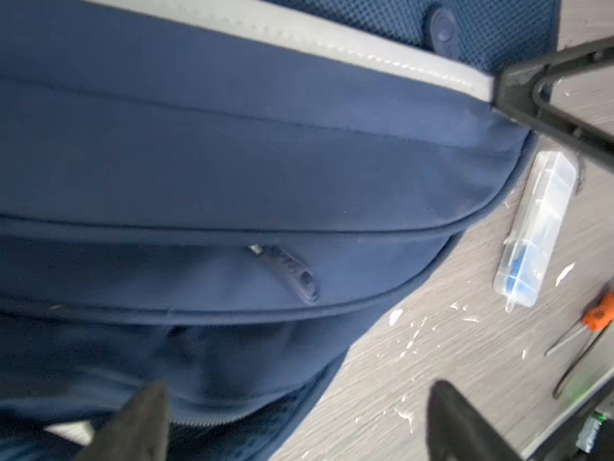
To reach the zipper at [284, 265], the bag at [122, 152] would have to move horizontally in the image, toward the right.
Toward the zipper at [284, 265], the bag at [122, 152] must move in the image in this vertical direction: down.
